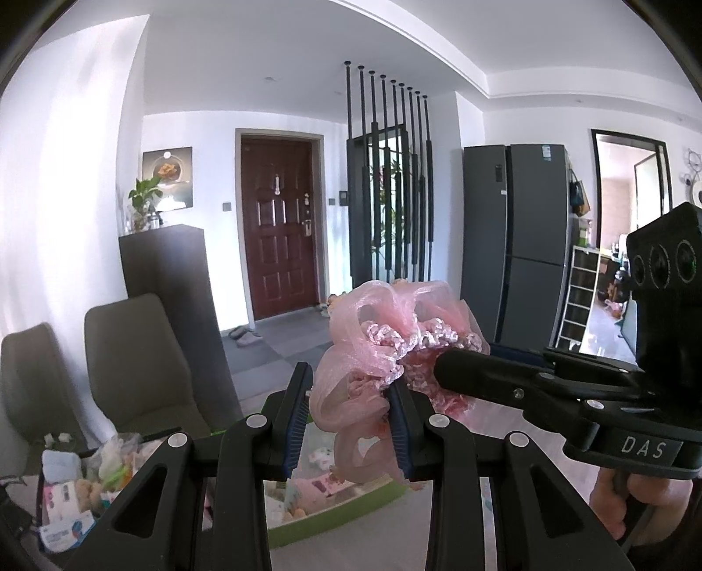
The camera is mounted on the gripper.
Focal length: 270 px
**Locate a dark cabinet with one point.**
(171, 289)

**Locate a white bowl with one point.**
I can't see the white bowl here.

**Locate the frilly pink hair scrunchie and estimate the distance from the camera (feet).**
(386, 346), 0.3 feet

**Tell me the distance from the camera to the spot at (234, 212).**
Looking through the camera, the spot at (234, 212) is about 7.7 feet away.

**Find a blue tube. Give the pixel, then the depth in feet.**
The camera can't see the blue tube from here.

